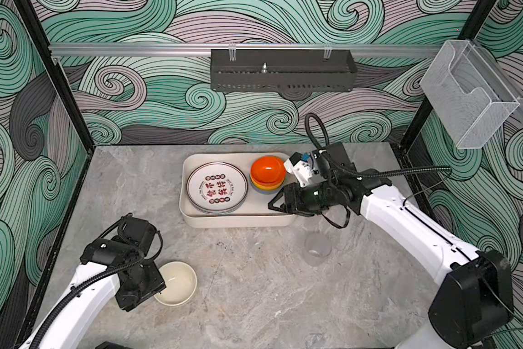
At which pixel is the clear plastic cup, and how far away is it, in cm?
(316, 250), 96.5 cm
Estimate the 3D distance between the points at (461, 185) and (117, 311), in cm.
104.5
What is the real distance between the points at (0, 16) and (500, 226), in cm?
136.3
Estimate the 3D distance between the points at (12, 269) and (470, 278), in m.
0.976
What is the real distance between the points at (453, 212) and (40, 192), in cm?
125.4
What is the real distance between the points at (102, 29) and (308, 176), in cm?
71.4
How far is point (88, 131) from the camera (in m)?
1.235
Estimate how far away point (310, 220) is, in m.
1.047
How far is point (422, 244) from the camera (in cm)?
49.7
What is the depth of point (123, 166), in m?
1.189
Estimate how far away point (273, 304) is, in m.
0.870
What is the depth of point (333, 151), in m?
0.664
